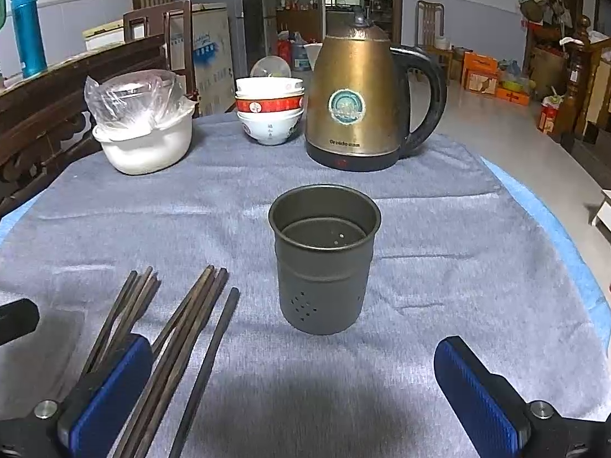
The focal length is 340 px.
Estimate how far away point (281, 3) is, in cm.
370.6
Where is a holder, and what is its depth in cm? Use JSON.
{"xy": [324, 268], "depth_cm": 22.7}
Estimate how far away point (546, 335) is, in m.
0.251
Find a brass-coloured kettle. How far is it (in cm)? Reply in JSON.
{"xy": [360, 107], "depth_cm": 43.6}
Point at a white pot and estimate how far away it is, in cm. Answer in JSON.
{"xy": [146, 141], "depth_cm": 46.8}
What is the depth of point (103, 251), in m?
0.368
